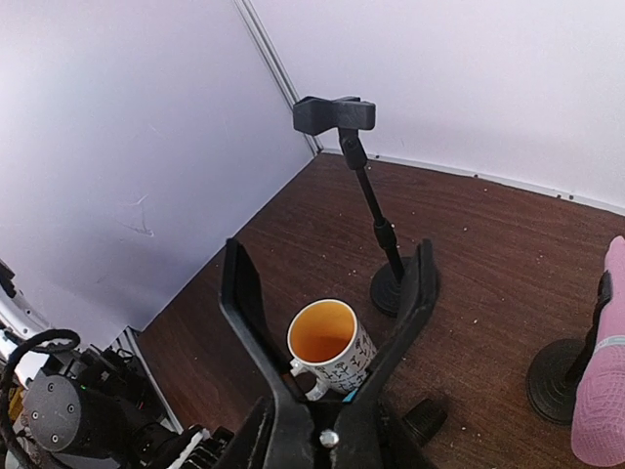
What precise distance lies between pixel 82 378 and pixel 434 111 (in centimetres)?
69.3

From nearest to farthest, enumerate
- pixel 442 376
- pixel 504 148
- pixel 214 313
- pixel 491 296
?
pixel 442 376 → pixel 491 296 → pixel 504 148 → pixel 214 313

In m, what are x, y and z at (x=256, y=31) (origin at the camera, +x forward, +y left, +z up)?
(0.735, 0.158, 0.513)

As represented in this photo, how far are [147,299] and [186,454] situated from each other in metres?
0.694

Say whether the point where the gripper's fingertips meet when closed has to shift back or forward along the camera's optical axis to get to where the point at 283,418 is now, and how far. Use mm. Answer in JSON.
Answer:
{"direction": "back", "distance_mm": 21}

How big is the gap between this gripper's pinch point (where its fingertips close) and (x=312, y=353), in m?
0.329

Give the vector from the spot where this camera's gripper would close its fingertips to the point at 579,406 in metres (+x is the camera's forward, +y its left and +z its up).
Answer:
(0.023, -0.132, -0.035)

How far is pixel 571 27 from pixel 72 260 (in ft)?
3.291

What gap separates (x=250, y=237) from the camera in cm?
77.0

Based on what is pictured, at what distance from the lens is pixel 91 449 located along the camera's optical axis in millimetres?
157

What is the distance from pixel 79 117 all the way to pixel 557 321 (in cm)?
90.5

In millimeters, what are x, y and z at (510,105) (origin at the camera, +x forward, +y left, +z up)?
(476, -331, 218)

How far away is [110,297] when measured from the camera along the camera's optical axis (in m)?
0.670

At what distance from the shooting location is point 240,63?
2.456 ft

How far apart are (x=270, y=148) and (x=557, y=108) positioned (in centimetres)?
69.9

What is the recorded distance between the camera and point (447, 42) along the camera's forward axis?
475mm

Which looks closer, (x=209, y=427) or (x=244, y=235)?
(x=209, y=427)

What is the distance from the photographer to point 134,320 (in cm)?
72.2

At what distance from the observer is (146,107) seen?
62.8 cm

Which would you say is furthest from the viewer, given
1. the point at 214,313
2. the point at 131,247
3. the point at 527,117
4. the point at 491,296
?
the point at 131,247

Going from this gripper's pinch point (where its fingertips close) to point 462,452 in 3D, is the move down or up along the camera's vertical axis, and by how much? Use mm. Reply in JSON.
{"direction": "down", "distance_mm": 205}

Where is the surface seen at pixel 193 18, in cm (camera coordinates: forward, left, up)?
(62.8, 29.1, 50.1)

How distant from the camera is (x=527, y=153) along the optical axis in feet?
1.684

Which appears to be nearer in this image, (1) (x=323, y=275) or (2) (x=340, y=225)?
(1) (x=323, y=275)

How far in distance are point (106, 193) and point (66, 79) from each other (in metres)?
0.265

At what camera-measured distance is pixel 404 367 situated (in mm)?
416
